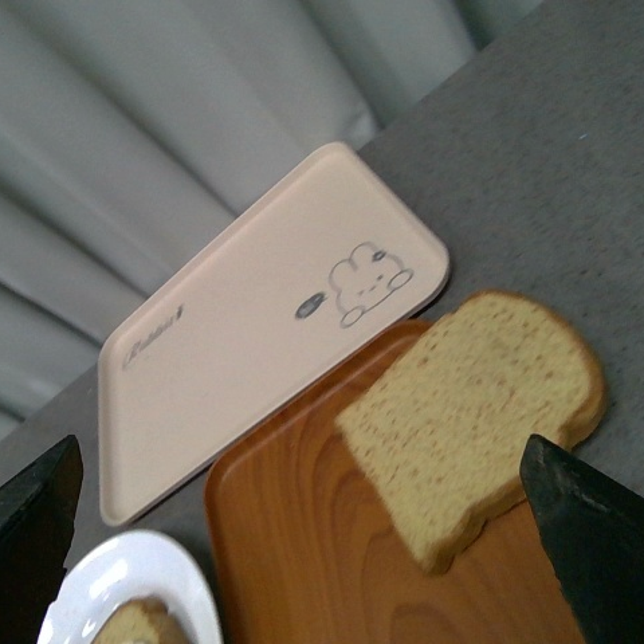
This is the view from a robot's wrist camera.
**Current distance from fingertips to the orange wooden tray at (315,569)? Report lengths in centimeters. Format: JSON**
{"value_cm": 27.5}

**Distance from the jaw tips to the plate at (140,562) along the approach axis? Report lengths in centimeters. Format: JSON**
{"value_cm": 18.8}

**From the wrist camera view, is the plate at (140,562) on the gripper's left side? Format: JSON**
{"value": true}

